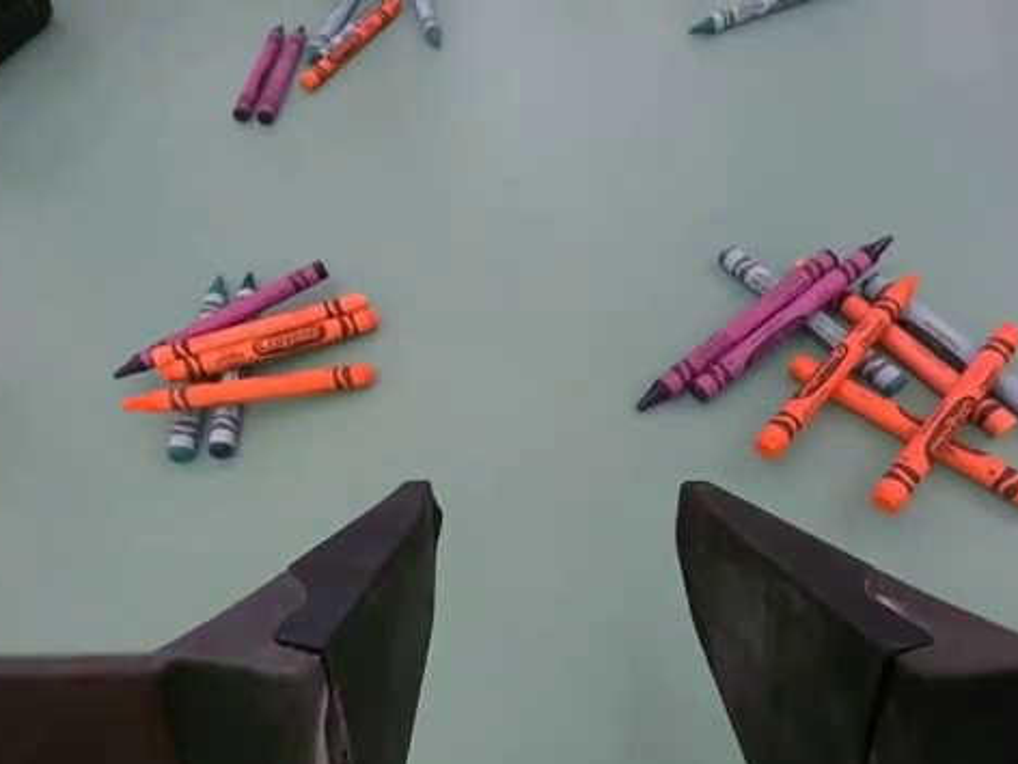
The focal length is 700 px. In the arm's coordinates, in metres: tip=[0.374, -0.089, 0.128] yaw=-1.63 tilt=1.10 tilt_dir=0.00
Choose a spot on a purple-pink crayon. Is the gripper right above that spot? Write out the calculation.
Purple-pink crayon: pixel (309, 273)
Spot straight below the gripper: (581, 746)
Error right in the picture: about -0.097 m
Error up in the picture: about 0.179 m
Picture right, in the arm's axes = (cos(yaw), sin(yaw)) = (cos(-1.63), sin(-1.63)) = (-0.059, -0.998)
Picture up, in the arm's axes = (-sin(yaw), cos(yaw)) = (0.998, -0.059)
Move = error right * picture right + error up * picture up = -0.097 * (-0.059, -0.998) + 0.179 * (0.998, -0.059) = (0.184, 0.086) m
Target = tip + move = (0.374, -0.089) + (0.184, 0.086) = (0.558, -0.003) m
Length of the move = sqrt(0.184^2 + 0.086^2) = 0.203 m
Lined up (within 0.02 m)? 0.203 >= 0.02, so no
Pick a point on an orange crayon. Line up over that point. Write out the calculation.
Orange crayon: pixel (956, 406)
Spot straight below the gripper: (581, 746)
Error right in the picture: about 0.128 m
Error up in the picture: about 0.087 m
Picture right, in the arm's axes = (cos(yaw), sin(yaw)) = (cos(-1.63), sin(-1.63)) = (-0.059, -0.998)
Picture up, in the arm's axes = (-sin(yaw), cos(yaw)) = (0.998, -0.059)
Move = error right * picture right + error up * picture up = 0.128 * (-0.059, -0.998) + 0.087 * (0.998, -0.059) = (0.079, -0.133) m
Target = tip + move = (0.374, -0.089) + (0.079, -0.133) = (0.453, -0.222) m
Length of the move = sqrt(0.079^2 + (-0.133)^2) = 0.155 m
Lined up before the move (within 0.02 m)? 0.155 >= 0.02, so no
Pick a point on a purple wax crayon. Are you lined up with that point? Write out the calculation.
Purple wax crayon: pixel (272, 46)
Spot straight below the gripper: (581, 746)
Error right in the picture: about -0.146 m
Error up in the picture: about 0.372 m
Picture right, in the arm's axes = (cos(yaw), sin(yaw)) = (cos(-1.63), sin(-1.63)) = (-0.059, -0.998)
Picture up, in the arm's axes = (-sin(yaw), cos(yaw)) = (0.998, -0.059)
Move = error right * picture right + error up * picture up = -0.146 * (-0.059, -0.998) + 0.372 * (0.998, -0.059) = (0.380, 0.124) m
Target = tip + move = (0.374, -0.089) + (0.380, 0.124) = (0.754, 0.035) m
Length of the move = sqrt(0.380^2 + 0.124^2) = 0.400 m
Lined up (within 0.02 m)? 0.400 >= 0.02, so no
